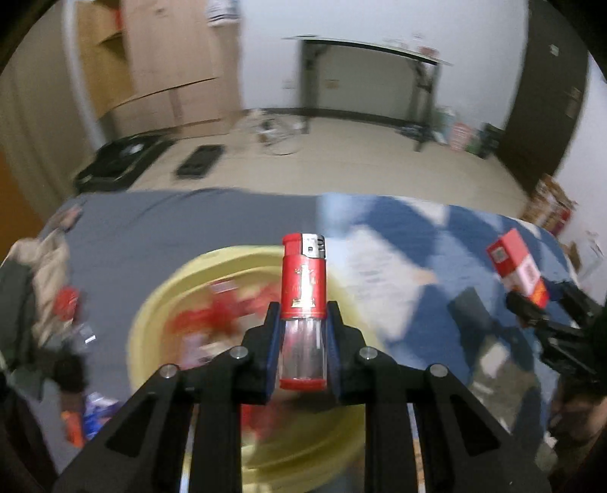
depth of the spot at x=262, y=427
In inches, please.
7.2 in
Straight-line distance, the spot at x=329, y=194 to the spot at x=262, y=427, in inches?
13.4 in
The spot at x=108, y=274 is how far from the camera, in inches?
11.4 in
How far is the spot at x=223, y=101 from the spot at x=108, y=274, in inches?
61.7 in
Give the 3D distance separating the spot at x=447, y=323 and the spot at x=148, y=149. In inches, please.
70.5 in
Is the spot at x=379, y=289 at less than 26 in from the camera?
Yes
